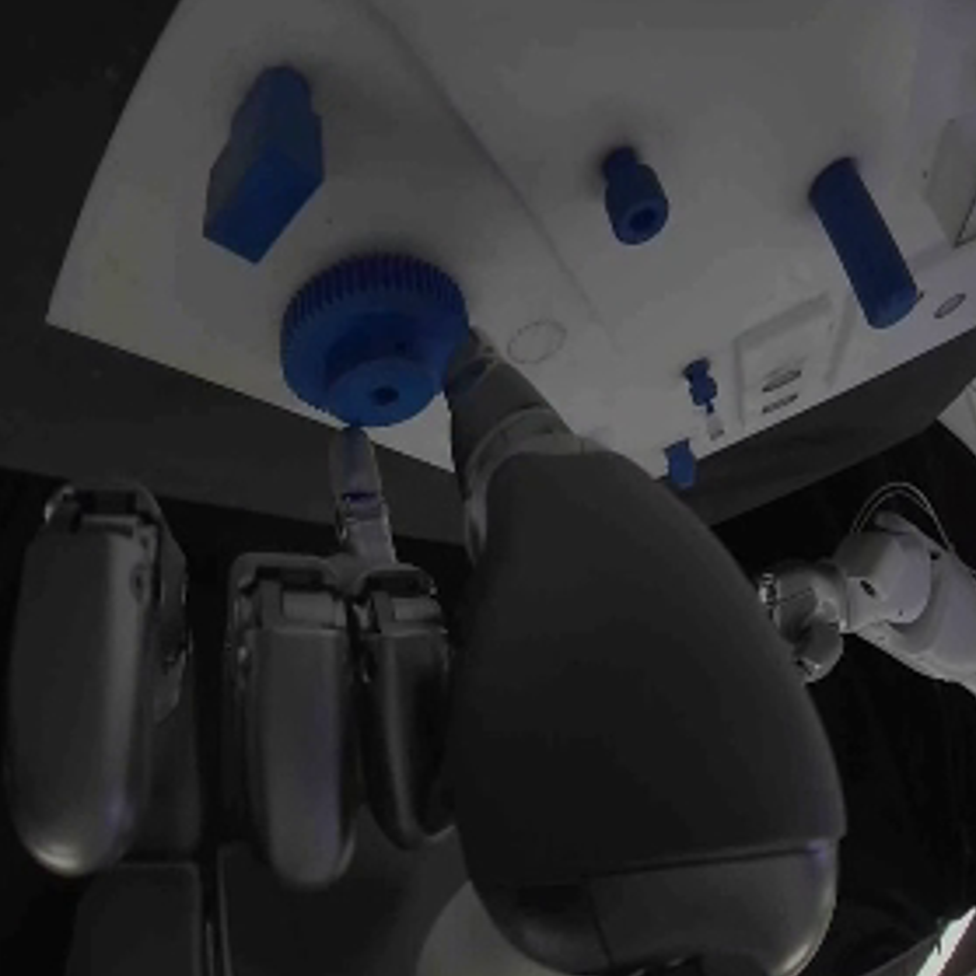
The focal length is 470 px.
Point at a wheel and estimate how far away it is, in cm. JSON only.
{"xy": [376, 334], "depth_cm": 12.7}
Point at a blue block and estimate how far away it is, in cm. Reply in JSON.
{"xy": [264, 155], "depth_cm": 6.3}
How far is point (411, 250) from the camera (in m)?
0.121
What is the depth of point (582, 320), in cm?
16.7
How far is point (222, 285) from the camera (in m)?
0.113
